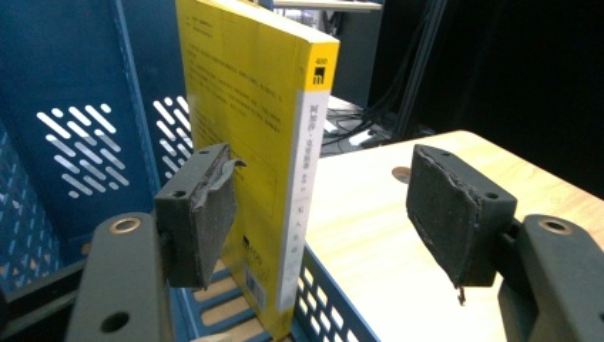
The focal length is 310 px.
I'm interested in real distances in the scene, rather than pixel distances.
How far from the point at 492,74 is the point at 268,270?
4.876 feet

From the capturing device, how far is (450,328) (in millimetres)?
265

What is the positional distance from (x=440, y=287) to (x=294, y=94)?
263 millimetres

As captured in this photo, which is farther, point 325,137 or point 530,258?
point 325,137

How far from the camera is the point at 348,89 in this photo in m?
2.00

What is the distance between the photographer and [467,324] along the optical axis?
270mm

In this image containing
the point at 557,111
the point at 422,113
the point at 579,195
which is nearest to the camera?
the point at 579,195

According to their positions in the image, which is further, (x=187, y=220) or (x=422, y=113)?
(x=422, y=113)

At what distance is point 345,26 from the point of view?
1.86 m

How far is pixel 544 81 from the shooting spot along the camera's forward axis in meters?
1.16

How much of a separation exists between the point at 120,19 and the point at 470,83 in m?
1.57

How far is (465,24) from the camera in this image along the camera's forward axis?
4.444 ft

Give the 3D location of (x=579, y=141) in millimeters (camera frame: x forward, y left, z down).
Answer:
(1116, -1017, -105)

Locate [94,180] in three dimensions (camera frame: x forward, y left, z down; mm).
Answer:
(282, 190, 9)

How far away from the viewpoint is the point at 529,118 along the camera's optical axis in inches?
48.67

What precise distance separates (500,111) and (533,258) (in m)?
1.54

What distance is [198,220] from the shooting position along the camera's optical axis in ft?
0.25

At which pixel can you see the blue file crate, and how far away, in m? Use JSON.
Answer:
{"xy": [64, 86], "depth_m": 0.232}
